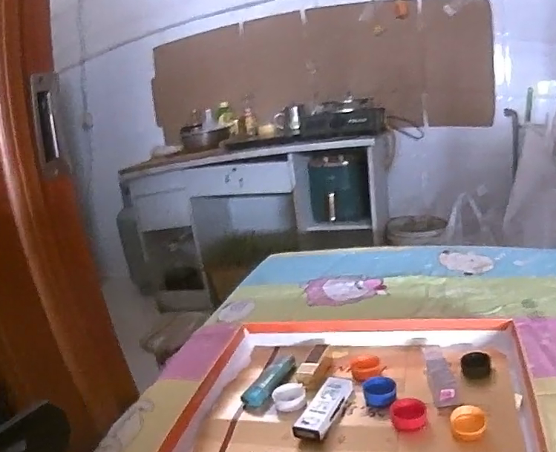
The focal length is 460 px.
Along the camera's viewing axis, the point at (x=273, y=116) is 235 cm out.
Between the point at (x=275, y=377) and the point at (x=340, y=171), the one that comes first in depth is the point at (x=275, y=377).
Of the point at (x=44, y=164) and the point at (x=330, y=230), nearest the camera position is the point at (x=44, y=164).
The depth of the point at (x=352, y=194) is 192 cm.
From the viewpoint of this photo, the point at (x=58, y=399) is 37 cm away.
